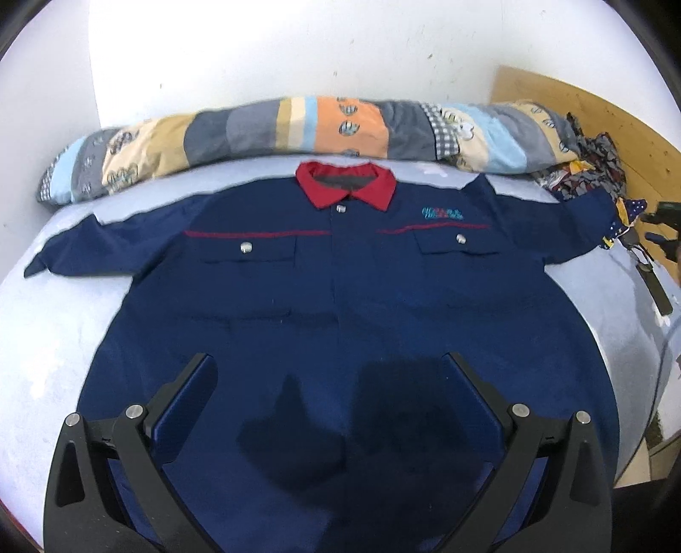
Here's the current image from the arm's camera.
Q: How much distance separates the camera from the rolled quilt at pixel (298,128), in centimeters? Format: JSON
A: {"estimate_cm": 49.3}
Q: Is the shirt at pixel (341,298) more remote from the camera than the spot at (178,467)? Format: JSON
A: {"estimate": true}
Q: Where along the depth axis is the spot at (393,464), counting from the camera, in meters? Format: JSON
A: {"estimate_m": 0.136}
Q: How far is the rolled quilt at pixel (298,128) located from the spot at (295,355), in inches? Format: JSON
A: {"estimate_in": 19.1}
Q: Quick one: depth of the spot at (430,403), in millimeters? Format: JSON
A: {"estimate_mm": 165}
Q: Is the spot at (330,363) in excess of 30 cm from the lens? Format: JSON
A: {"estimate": false}
